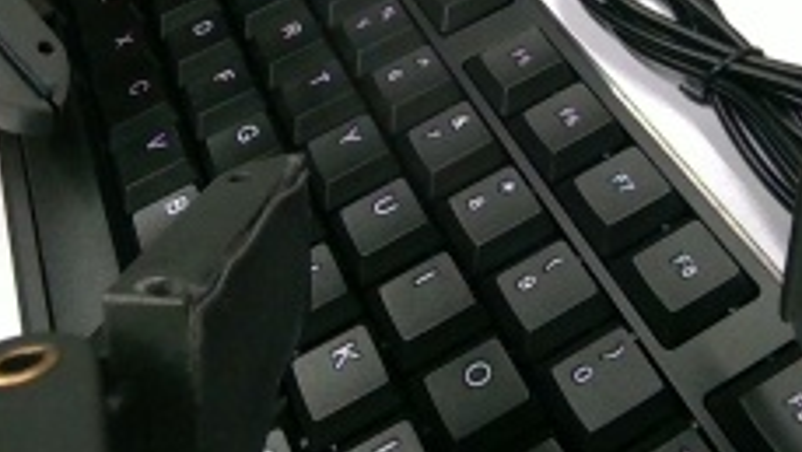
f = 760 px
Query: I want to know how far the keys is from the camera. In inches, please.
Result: 5.7
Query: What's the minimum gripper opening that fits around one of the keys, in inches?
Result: 0.6
